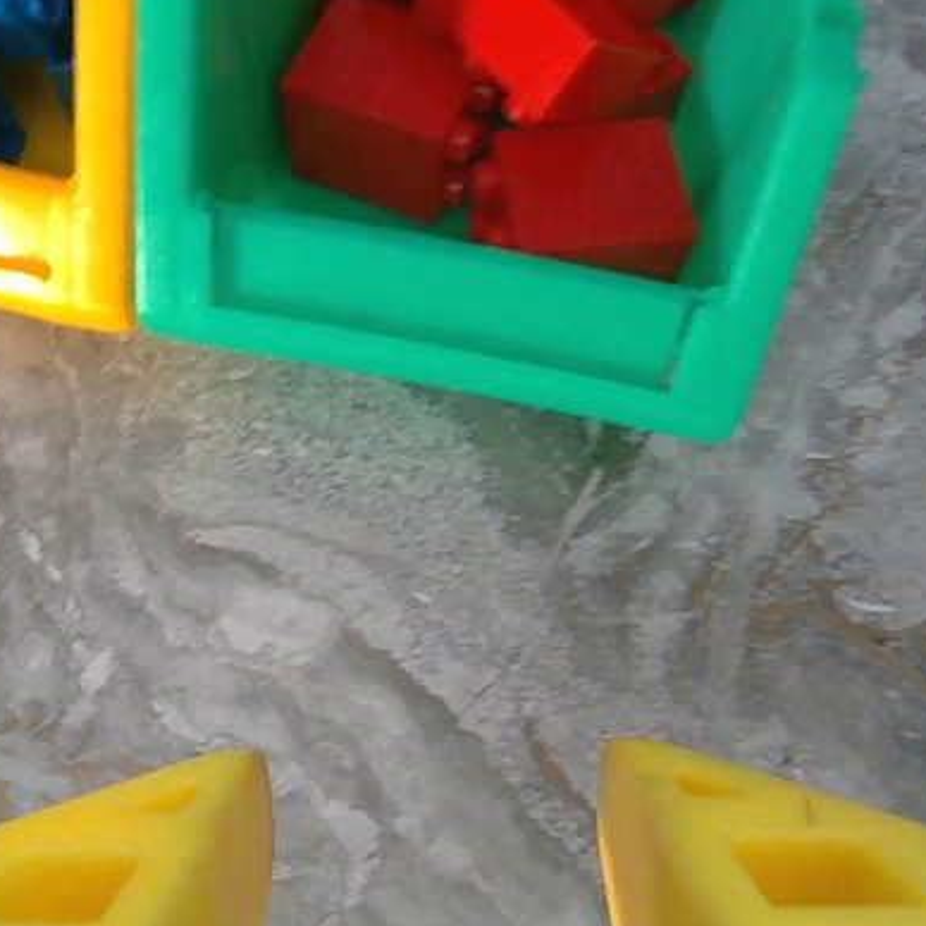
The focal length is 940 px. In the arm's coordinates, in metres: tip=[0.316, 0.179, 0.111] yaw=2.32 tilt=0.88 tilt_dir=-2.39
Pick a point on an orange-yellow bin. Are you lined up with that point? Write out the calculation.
Orange-yellow bin: pixel (34, 235)
Where the gripper would land if lowered straight down: (438, 833)
Error right in the picture ~ -0.077 m
Error up in the picture ~ 0.106 m
Picture right, in the arm's axes = (cos(yaw), sin(yaw)) = (cos(2.32), sin(2.32)) = (-0.681, 0.732)
Picture up, in the arm's axes = (-sin(yaw), cos(yaw)) = (-0.732, -0.681)
Move = error right * picture right + error up * picture up = -0.077 * (-0.681, 0.732) + 0.106 * (-0.732, -0.681) = (-0.025, -0.129) m
New position = tip + move = (0.316, 0.179) + (-0.025, -0.129) = (0.291, 0.050) m
Distance to move = sqrt((-0.025)**2 + (-0.129)**2) = 0.131 m
Lined up (within 0.02 m)? 0.131 >= 0.02, so no
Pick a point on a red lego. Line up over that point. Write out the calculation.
Red lego: pixel (597, 196)
Where the gripper would land if lowered straight down: (438, 833)
Error right in the picture ~ 0.035 m
Error up in the picture ~ 0.120 m
Picture right, in the arm's axes = (cos(yaw), sin(yaw)) = (cos(2.32), sin(2.32)) = (-0.681, 0.732)
Picture up, in the arm's axes = (-sin(yaw), cos(yaw)) = (-0.732, -0.681)
Move = error right * picture right + error up * picture up = 0.035 * (-0.681, 0.732) + 0.120 * (-0.732, -0.681) = (-0.112, -0.056) m
New position = tip + move = (0.316, 0.179) + (-0.112, -0.056) = (0.204, 0.123) m
Distance to move = sqrt((-0.112)**2 + (-0.056)**2) = 0.125 m
Lined up before the move (within 0.02 m)? 0.125 >= 0.02, so no
